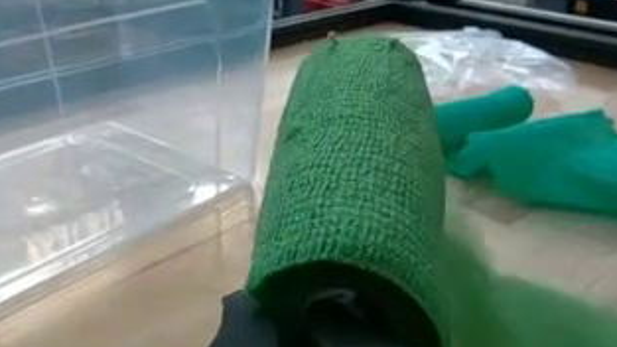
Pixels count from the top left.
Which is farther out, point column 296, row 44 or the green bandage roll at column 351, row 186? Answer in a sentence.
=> I'd go with point column 296, row 44.
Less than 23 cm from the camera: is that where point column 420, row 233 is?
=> Yes
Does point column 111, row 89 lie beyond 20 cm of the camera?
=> Yes
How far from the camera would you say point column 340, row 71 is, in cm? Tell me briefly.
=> About 13.7 cm.
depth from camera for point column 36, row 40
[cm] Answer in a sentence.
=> It's roughly 22.5 cm from the lens.
